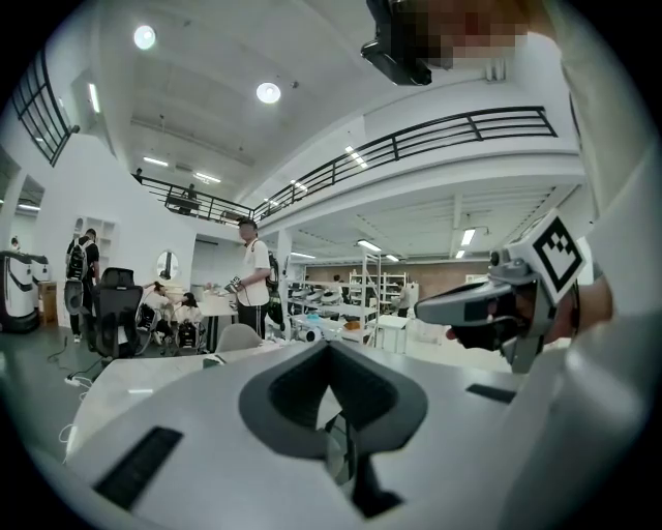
The picture puts pixel (218, 186) at a depth of 6.42m.
The picture puts the grey chair at (239, 336) at a depth of 1.07m.
The picture puts the white shirt at (254, 288) at a depth of 1.49m.
The picture puts pixel (215, 176) at a depth of 5.75m.
The picture puts pixel (279, 219) at a depth of 3.55m.
The picture puts pixel (393, 219) at a depth of 3.30m.
The extra depth of pixel (357, 202) over pixel (260, 318) is 0.78m.
Pixel (433, 261) sits 5.73m from the camera.
